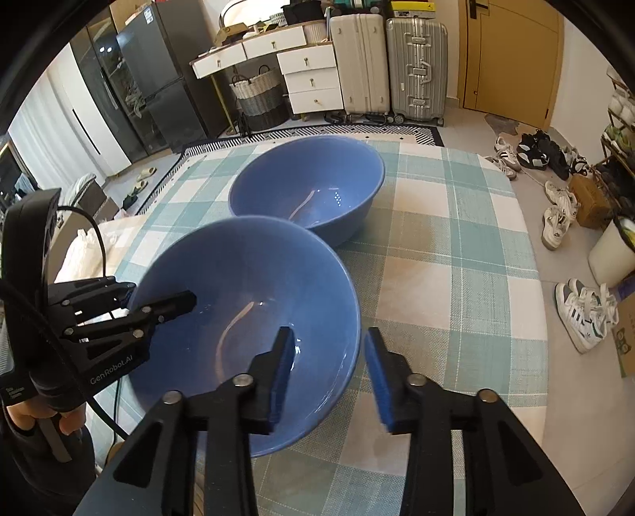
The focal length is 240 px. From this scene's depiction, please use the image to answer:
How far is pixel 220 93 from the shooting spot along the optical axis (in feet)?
4.705

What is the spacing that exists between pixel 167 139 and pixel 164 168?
1.032ft

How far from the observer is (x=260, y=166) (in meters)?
0.299

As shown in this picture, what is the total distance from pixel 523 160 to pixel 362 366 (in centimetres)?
167.4

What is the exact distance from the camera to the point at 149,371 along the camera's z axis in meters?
0.151

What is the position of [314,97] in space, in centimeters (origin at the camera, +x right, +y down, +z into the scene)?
(-10.1, -126.0, 137.9)

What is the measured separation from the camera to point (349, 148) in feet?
0.959

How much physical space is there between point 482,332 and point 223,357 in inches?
10.81

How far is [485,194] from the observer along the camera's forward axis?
1.077 feet

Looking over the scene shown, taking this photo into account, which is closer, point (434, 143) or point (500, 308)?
point (500, 308)

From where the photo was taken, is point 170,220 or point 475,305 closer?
point 475,305

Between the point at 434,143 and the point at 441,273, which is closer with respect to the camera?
the point at 441,273

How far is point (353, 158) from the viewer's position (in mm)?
293

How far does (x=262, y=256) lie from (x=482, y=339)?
240 millimetres

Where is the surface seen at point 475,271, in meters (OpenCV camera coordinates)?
(0.181, -0.007, 0.264)

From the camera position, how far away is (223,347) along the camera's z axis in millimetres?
226

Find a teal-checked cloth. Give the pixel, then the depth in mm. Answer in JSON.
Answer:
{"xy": [457, 246], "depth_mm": 287}

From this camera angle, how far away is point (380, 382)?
84 mm
